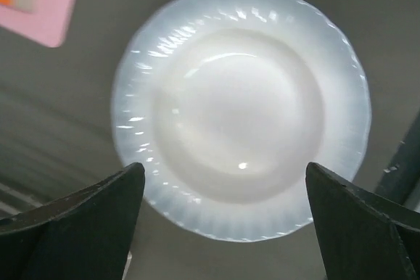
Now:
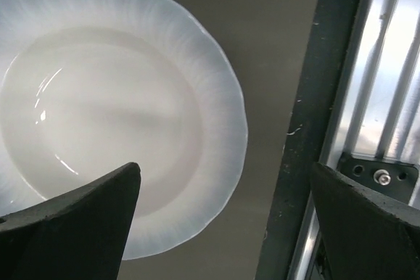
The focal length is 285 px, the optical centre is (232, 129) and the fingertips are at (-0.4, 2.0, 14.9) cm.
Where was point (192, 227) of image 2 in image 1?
[283, 226]
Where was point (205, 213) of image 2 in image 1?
[300, 216]
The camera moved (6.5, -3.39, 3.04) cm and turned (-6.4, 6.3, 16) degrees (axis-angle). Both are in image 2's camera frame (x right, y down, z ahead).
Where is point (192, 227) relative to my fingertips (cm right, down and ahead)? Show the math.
Match in image 1: (283, 226)
Lens distortion: small
Without the rotation = (283, 226) rotated by (6.4, -6.3, -16) degrees = (270, 178)
Parallax in x = 270 − 192 = 78 px
Pixels from centre = 270 − 232 = 38 px
Depth = (focal length × move right − pixels from centre × move ahead) / parallax = (285 × 6.5 − 38 × 3.04) / 78 = (1852.5 − 115.52) / 78 = 1736.98 / 78 = 22.3 cm
Right of the camera = (x − centre x) × depth / focal length = (192 − 232) × 22.3 / 285 = -3.1 cm
Down from the camera = (y − centre y) × depth / focal length = (227 − 129) × 22.3 / 285 = 7.7 cm
Offset = (right, down, depth) − fingertips = (-3.1, 7.7, 22.3) − (-0.4, 2.0, 14.9) = (-2.7, 5.7, 7.4) cm
If I closed now, would that point be between the fingertips? no
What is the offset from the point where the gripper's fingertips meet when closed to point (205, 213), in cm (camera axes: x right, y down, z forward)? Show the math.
Match in image 1: (300, 216)
Lens distortion: small
Without the rotation = (300, 216) rotated by (6.4, -6.3, -16) degrees = (283, 164)
Parallax in x = 283 − 205 = 78 px
Pixels from centre = 283 − 232 = 51 px
Depth = (focal length × move right − pixels from centre × move ahead) / parallax = (285 × 6.5 − 51 × 3.04) / 78 = (1852.5 − 155.04) / 78 = 1697.46 / 78 = 21.8 cm
Right of the camera = (x − centre x) × depth / focal length = (205 − 232) × 21.8 / 285 = -2.1 cm
Down from the camera = (y − centre y) × depth / focal length = (213 − 129) × 21.8 / 285 = 6.4 cm
Offset = (right, down, depth) − fingertips = (-2.1, 6.4, 21.8) − (-0.4, 2.0, 14.9) = (-1.7, 4.4, 6.9) cm
If I closed now, would that point be between the fingertips? no
